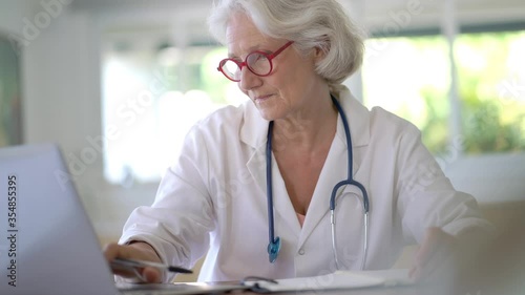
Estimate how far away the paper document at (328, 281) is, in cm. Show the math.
Opposite edges: (244, 284), (409, 276)
True size ≈ 26.9 cm
Size in pixels = √((409 − 244)² + (284 − 276)²) = 165 px
Focal length ≈ 670 px
Depth = focal length × true size / size in pixels = 670 × 26.9 / 165 = 109.2 cm
